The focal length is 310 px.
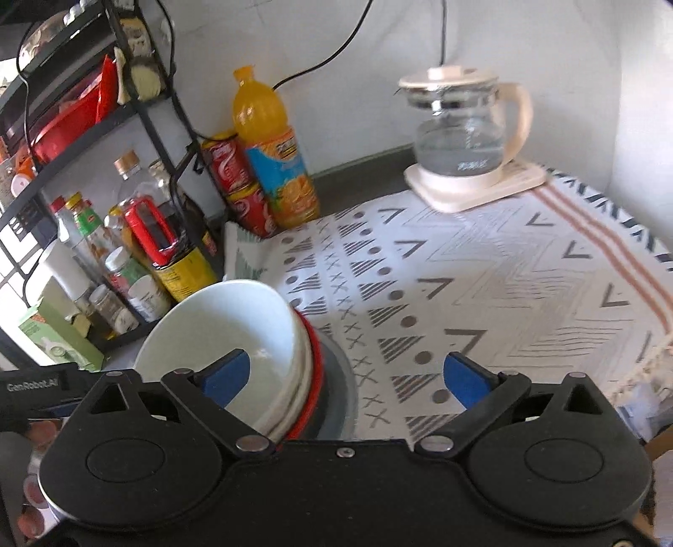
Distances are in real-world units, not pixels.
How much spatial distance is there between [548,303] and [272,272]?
1.211 ft

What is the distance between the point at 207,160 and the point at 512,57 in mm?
633

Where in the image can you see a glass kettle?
(463, 135)

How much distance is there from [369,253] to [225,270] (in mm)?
198

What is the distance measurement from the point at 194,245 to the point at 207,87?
0.912 ft

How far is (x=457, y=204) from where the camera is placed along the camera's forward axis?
0.42 meters

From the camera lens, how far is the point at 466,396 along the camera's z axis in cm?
10.6

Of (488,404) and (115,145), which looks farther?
(115,145)

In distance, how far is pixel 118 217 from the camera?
36.4cm

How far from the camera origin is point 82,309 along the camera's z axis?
39.1cm

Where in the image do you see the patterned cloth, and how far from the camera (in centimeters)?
(484, 286), 33.6 centimeters

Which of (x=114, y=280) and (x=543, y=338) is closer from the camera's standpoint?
(x=543, y=338)

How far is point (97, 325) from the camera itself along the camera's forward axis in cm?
41.7

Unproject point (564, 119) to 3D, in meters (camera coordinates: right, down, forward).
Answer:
(0.560, -0.404, 0.578)

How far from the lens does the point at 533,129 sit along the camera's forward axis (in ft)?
1.92

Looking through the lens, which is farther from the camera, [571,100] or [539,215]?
[571,100]

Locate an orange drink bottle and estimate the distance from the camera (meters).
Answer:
(274, 147), 0.425 meters

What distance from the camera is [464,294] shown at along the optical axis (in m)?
0.34

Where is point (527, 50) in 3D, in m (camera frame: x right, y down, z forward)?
(0.394, -0.491, 0.455)

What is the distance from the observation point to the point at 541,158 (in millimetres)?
641
